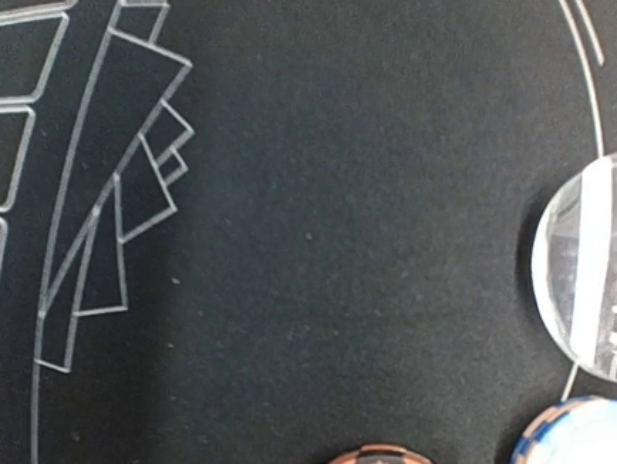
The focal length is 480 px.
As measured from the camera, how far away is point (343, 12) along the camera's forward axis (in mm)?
126

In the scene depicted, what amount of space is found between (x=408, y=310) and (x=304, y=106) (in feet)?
0.191

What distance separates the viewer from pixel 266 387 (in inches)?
4.36

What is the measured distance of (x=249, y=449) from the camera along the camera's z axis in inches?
4.28

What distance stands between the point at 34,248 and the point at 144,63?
62 mm

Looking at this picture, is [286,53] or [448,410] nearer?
[448,410]

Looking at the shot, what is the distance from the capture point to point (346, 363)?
0.359 ft

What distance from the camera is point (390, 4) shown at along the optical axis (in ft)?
0.410

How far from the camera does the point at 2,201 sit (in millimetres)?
131

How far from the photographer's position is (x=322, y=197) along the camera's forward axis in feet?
0.384

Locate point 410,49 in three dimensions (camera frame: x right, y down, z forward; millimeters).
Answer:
(26, -50, 122)

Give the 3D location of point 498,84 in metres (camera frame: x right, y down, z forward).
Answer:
(0.049, -0.040, 0.117)

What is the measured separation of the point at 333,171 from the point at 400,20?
48 mm

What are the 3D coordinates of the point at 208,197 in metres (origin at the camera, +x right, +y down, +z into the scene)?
(-0.026, -0.009, 0.121)

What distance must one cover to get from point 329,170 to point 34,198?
0.289 feet

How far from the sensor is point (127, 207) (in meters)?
0.124

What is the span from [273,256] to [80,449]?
0.252 ft

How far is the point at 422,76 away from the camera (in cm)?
12.0

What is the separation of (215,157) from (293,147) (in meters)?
0.021
